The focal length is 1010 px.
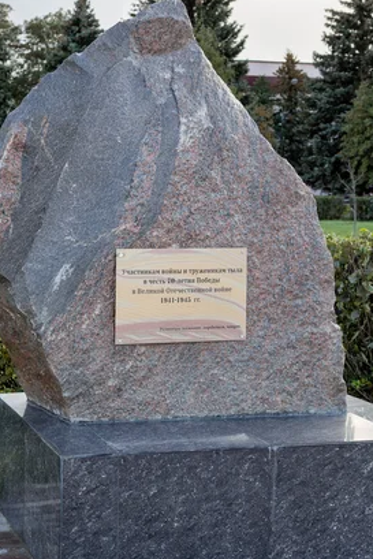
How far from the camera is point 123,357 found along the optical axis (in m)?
4.63

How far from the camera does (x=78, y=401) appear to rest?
4.59 m

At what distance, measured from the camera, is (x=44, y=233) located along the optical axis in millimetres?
4643

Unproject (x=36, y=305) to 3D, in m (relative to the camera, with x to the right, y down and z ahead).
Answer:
(-0.67, 0.12, 4.50)

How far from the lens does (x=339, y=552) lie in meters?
4.33

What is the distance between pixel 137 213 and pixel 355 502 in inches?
63.0

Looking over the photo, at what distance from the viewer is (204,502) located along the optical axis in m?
4.16

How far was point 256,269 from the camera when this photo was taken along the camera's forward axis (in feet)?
15.9

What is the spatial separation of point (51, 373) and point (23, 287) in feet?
1.33

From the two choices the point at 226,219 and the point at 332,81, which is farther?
the point at 332,81

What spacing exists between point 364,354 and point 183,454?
3.40 meters

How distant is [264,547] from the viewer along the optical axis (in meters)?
4.23

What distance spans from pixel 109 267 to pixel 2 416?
1.15 m

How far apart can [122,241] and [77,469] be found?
3.56 ft

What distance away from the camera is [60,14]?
51.9m

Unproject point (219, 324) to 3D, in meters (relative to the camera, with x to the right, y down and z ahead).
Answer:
(0.15, 0.21, 4.77)

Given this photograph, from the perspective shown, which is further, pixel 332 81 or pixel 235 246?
pixel 332 81

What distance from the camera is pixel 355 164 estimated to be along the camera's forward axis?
4452 cm

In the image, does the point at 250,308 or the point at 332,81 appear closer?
the point at 250,308

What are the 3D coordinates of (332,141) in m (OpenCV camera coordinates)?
(6.55, -6.18, 45.18)

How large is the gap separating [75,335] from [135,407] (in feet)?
1.49
